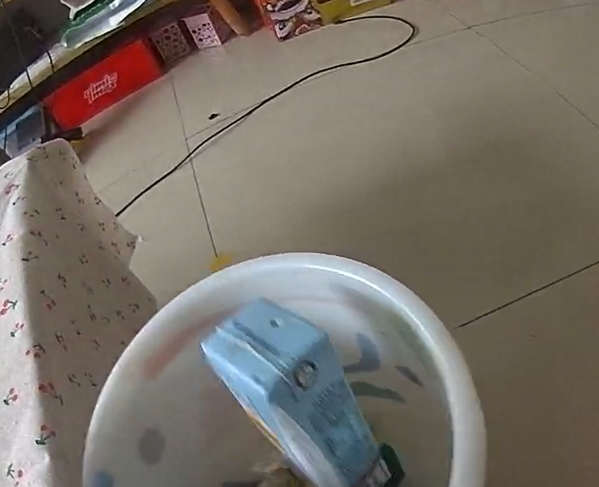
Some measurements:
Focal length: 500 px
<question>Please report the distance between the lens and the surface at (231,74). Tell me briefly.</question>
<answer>It's 104.2 cm away.</answer>
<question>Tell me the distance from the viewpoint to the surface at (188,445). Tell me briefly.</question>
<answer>Roughly 27.2 cm.</answer>
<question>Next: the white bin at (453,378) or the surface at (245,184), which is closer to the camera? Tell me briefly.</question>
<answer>Going with the white bin at (453,378).</answer>
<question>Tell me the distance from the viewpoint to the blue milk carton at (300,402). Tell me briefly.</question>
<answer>Roughly 18.9 cm from the viewpoint.</answer>
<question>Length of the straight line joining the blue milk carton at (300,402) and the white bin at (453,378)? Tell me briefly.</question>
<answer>They're about 6.1 cm apart.</answer>
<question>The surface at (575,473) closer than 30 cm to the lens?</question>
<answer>No</answer>
